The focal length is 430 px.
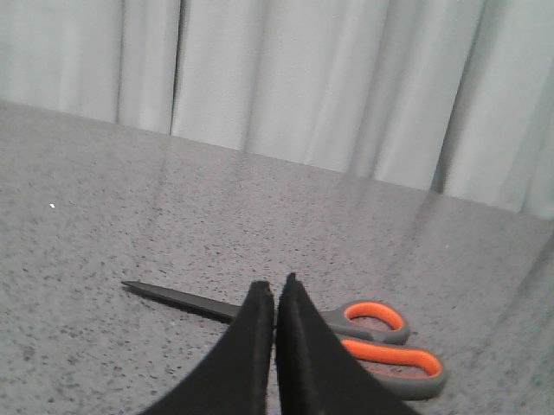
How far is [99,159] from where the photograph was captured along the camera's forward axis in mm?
448

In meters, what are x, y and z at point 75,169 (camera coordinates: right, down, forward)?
(-0.192, -0.019, 0.408)

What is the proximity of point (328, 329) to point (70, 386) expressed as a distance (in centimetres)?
15.7

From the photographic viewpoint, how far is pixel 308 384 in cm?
6.9

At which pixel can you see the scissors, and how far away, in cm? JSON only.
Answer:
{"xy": [346, 332], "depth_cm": 26.5}

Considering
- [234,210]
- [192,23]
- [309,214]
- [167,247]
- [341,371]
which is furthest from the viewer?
[192,23]

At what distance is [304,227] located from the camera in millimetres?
412

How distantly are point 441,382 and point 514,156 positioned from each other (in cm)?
48.1

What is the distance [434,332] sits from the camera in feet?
0.995

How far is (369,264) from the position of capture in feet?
1.225

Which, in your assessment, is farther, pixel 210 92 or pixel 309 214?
pixel 210 92

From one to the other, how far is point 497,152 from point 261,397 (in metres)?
0.649

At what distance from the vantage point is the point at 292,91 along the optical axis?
1.960 ft

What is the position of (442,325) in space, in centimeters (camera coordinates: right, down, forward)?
(12.0, 9.9, 31.4)

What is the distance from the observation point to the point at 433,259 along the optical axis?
1.374 feet

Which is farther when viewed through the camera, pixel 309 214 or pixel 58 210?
pixel 309 214

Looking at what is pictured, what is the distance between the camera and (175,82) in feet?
1.887

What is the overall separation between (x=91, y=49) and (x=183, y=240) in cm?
34.3
